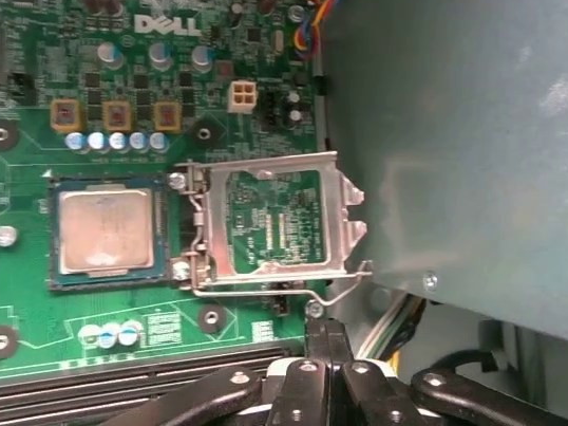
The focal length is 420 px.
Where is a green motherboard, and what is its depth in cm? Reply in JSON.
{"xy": [42, 196], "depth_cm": 15.7}
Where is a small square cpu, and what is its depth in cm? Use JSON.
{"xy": [108, 229], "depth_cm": 15.5}
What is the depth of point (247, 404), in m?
0.10
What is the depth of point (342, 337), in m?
0.14
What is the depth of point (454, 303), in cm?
11.3
